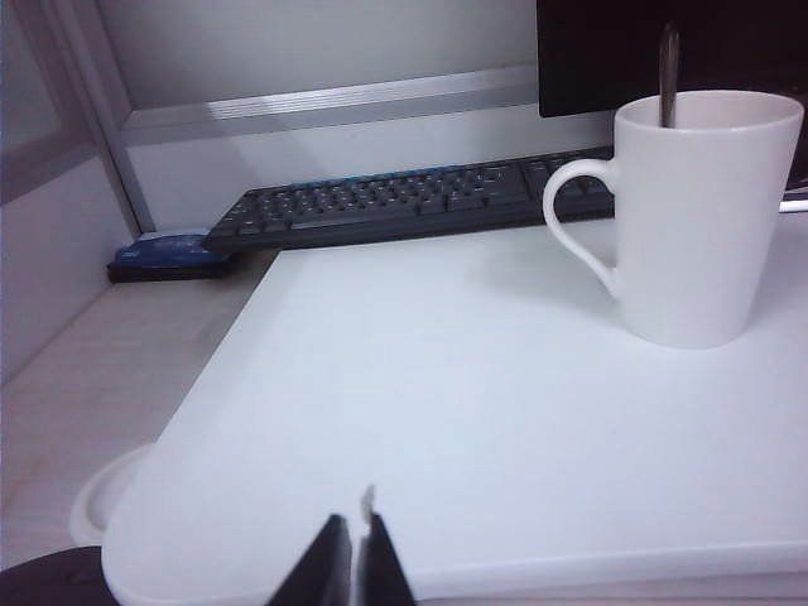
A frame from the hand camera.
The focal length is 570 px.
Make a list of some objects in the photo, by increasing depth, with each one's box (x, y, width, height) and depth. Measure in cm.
1. white mug: [543, 91, 260, 256]; 27.4 cm
2. metal spoon: [659, 21, 20, 107]; 31.1 cm
3. white round object: [69, 443, 84, 104]; 33.2 cm
4. black monitor: [537, 0, 271, 186]; 45.6 cm
5. black keyboard: [202, 148, 412, 103]; 49.5 cm

